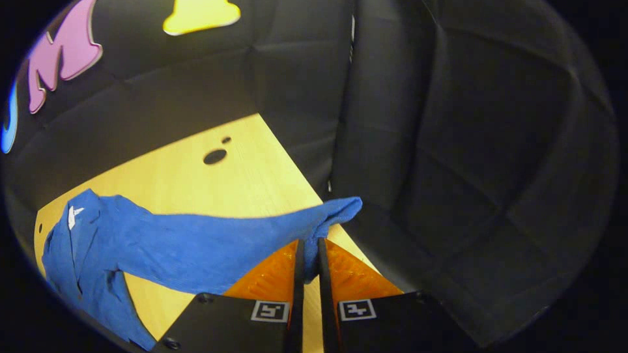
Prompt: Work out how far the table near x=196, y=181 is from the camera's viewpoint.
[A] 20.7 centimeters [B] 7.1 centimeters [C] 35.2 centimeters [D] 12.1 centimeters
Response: C

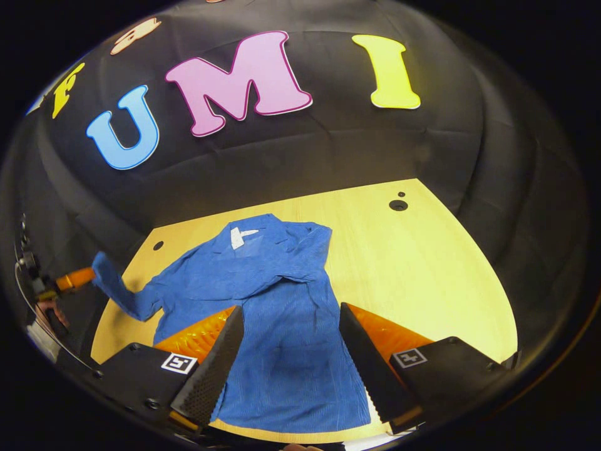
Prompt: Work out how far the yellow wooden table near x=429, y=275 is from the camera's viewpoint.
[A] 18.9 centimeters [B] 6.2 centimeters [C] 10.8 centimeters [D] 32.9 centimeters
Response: D

